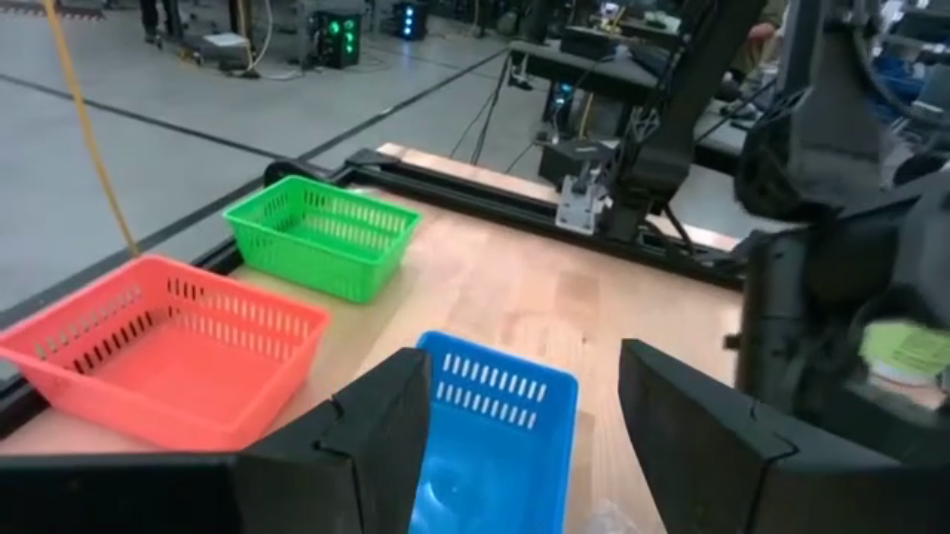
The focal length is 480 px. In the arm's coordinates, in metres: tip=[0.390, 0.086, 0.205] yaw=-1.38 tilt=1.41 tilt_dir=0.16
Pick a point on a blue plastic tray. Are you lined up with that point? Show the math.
Blue plastic tray: at (496, 465)
Where the gripper would land if lowered straight down: below the picture
Gap right in the picture ≈ 0.037 m
Gap up in the picture ≈ 0.132 m
Picture right, in the arm's axes = (cos(yaw), sin(yaw)) = (cos(-1.38), sin(-1.38)) = (0.190, -0.982)
Picture up, in the arm's axes = (-sin(yaw), cos(yaw)) = (0.982, 0.190)
Move = gap right · picture right + gap up · picture up = 0.037 · (0.190, -0.982) + 0.132 · (0.982, 0.190) = (0.137, -0.011) m
Target = tip + move = (0.390, 0.086) + (0.137, -0.011) = (0.527, 0.075) m
Length of the move = √(0.137² + (-0.011)²) = 0.137 m
Lined up (within 0.02 m)? 0.137 ≥ 0.02, so no
